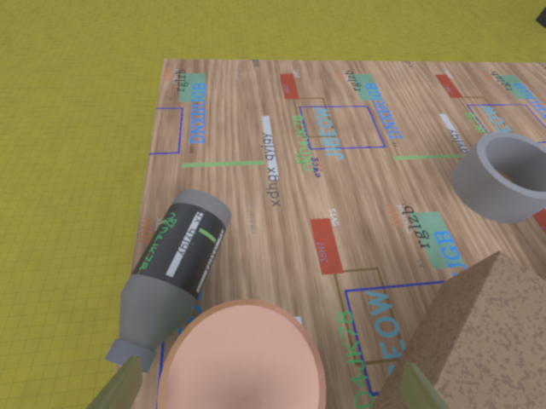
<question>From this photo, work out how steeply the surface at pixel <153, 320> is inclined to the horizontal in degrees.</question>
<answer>39°</answer>
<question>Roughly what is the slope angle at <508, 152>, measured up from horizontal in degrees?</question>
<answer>90°</answer>
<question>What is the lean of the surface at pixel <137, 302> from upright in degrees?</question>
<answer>61°</answer>
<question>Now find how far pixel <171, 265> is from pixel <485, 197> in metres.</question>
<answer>0.32 meters</answer>
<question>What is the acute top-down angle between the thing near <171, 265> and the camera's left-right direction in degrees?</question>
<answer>75°</answer>
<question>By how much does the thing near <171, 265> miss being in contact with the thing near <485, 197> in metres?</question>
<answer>0.26 meters</answer>
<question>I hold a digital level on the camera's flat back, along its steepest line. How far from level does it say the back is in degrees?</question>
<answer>34°</answer>
